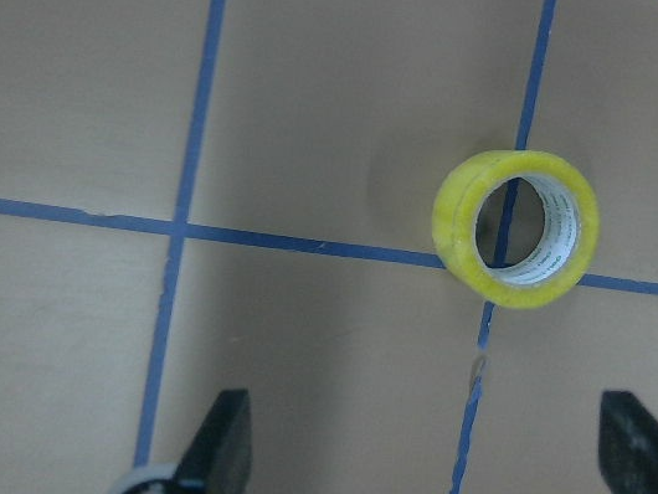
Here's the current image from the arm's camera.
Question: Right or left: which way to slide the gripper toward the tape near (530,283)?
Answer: Right.

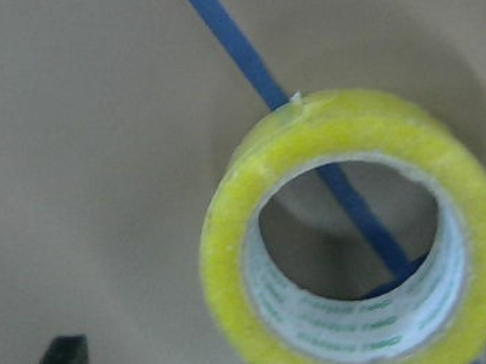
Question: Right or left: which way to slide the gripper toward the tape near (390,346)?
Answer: Right.

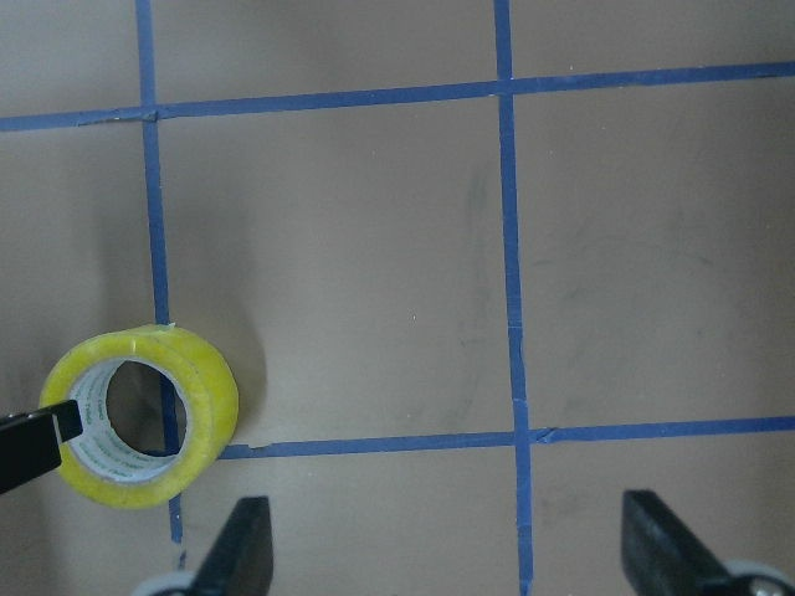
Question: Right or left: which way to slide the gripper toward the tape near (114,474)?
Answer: Left.

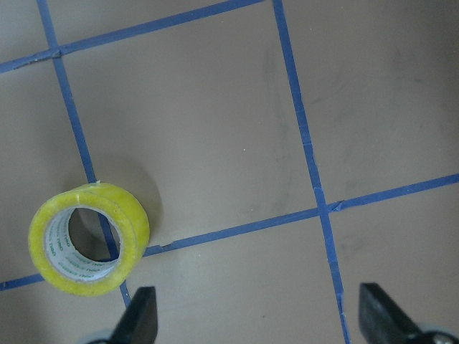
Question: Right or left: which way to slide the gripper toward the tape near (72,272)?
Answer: Left.

